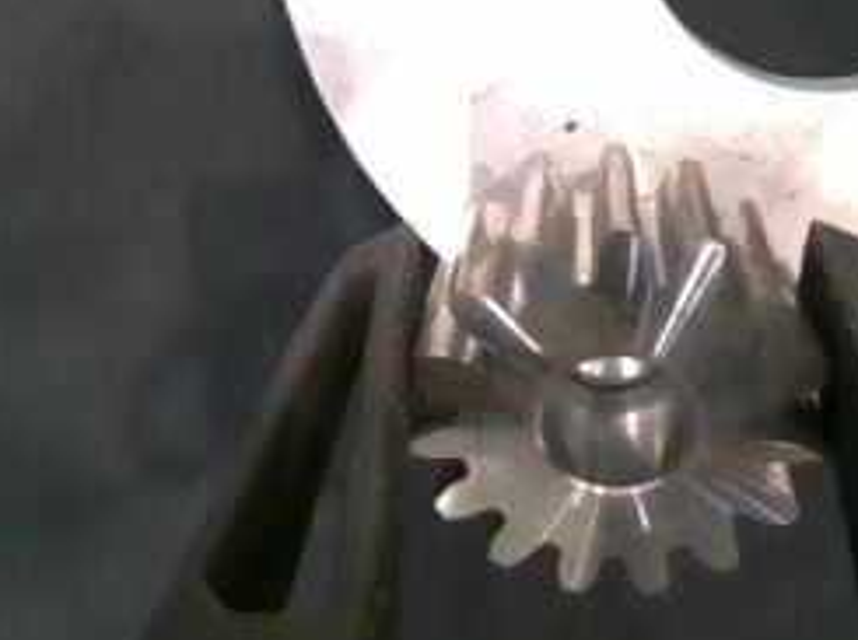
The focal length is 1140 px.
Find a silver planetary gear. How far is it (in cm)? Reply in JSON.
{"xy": [621, 361], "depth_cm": 10.7}
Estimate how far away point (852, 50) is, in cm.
14.5
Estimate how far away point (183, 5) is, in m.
0.148
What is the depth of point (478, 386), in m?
0.109
